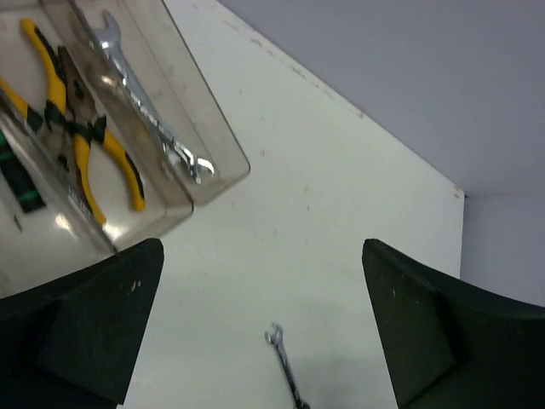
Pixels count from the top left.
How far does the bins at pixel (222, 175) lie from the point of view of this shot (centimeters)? Roughly 39.7 centimeters.
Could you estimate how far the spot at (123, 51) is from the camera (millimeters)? Roughly 331 millimeters.
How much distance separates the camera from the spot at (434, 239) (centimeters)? Roughly 73.5 centimeters.
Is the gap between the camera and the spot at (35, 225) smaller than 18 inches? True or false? True.
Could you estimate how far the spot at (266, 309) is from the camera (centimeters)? Roughly 42.7 centimeters.
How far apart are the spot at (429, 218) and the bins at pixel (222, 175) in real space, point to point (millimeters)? Roughly 521 millimeters.
